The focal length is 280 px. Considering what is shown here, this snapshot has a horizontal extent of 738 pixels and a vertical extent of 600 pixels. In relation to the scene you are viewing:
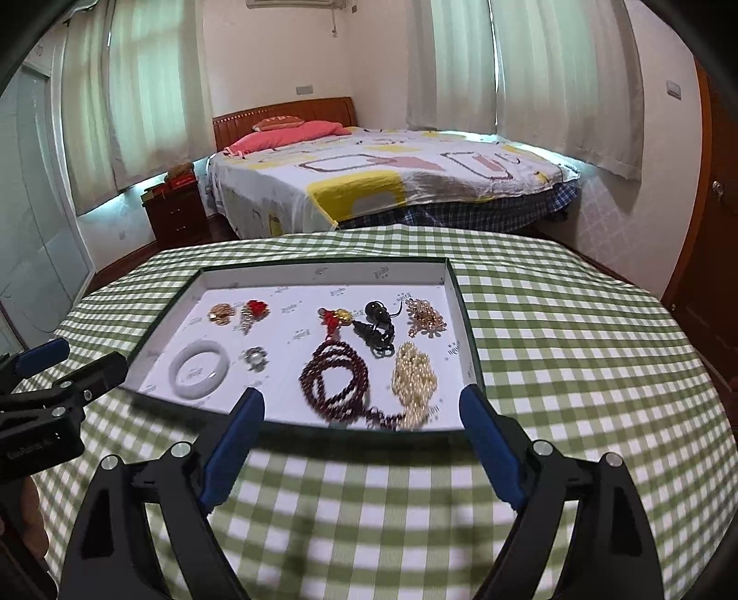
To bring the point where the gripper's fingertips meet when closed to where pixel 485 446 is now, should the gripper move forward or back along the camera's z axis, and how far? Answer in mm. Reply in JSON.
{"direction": "back", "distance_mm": 41}

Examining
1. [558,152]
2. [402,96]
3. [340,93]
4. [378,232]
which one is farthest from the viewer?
[340,93]

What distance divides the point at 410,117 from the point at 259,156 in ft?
3.938

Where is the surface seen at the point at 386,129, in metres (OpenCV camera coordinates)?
(0.240, -1.649, 2.074)

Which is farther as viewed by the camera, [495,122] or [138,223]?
[138,223]

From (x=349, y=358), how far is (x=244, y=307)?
15.5 cm

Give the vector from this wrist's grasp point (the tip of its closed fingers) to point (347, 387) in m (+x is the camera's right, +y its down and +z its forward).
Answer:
(-0.010, 0.016, 0.080)

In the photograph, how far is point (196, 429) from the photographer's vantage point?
0.196m

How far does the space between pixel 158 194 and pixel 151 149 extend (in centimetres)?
49.0

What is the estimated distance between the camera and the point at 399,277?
0.324 metres

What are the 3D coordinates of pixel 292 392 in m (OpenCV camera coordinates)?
(-0.055, 0.062, 0.224)

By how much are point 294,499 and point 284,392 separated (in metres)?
0.092

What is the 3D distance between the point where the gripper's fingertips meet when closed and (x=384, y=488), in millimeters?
82

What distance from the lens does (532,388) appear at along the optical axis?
203 mm

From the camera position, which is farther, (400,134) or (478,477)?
(400,134)

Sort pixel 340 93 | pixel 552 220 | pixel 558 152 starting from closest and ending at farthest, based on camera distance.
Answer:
pixel 558 152 < pixel 552 220 < pixel 340 93

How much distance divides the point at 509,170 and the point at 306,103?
209.9 centimetres

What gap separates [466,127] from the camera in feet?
4.493

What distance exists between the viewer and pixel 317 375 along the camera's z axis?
0.751 ft

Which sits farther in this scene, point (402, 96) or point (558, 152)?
point (402, 96)

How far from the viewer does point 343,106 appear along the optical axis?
219.6cm

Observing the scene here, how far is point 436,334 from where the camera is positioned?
260 mm

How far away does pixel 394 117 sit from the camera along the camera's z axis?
6.351 ft

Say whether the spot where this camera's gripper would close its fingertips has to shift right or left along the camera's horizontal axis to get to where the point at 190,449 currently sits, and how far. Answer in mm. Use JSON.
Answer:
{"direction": "left", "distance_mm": 53}

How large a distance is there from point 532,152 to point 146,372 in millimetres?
1705

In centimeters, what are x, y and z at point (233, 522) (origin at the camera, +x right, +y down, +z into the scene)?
(-8.5, 13.8, 13.9)

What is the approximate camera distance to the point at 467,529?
0.129 m
